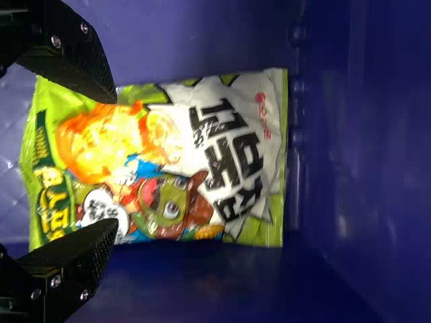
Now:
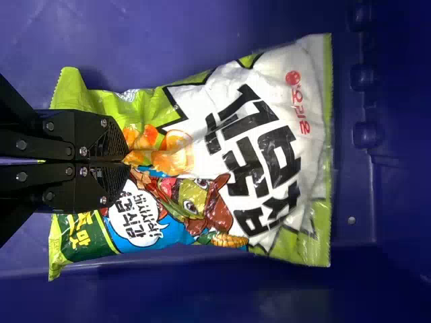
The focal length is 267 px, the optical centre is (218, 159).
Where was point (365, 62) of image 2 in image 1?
[299, 74]
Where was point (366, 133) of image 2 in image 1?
[295, 135]
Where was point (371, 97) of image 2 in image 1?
[302, 105]
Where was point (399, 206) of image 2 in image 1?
[315, 198]
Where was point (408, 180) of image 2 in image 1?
[322, 176]
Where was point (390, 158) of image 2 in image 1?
[312, 158]
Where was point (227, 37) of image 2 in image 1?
[181, 40]
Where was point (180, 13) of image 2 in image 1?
[139, 14]
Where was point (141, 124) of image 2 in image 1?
moved
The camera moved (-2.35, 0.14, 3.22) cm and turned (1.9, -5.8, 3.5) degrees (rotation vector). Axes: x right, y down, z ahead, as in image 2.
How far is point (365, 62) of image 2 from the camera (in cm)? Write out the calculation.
Match in image 1: (299, 74)
Lens distortion: small
With the camera's turn undone = (299, 74) rotated by (-1.9, 5.8, -3.5) degrees = (323, 75)
Disparity in x = 323 - 365 = -42 px
Pixels from centre = 323 - 218 = 105 px
Depth = (focal length × move right - pixels from centre × move ahead) / disparity = (267 × (-2.35) - 105 × 3.22) / (-42) = (-627.45 - 338.1) / (-42) = -965.55 / (-42) = 23.0 cm
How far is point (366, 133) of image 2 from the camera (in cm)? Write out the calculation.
Match in image 1: (295, 135)
Lens distortion: small
With the camera's turn undone = (295, 135) rotated by (-1.9, 5.8, -3.5) degrees = (324, 138)
Disparity in x = 324 - 366 = -42 px
Pixels from centre = 324 - 218 = 106 px
Depth = (focal length × move right - pixels from centre × move ahead) / disparity = (267 × (-2.35) - 106 × 3.22) / (-42) = (-627.45 - 341.32) / (-42) = -968.77 / (-42) = 23.1 cm
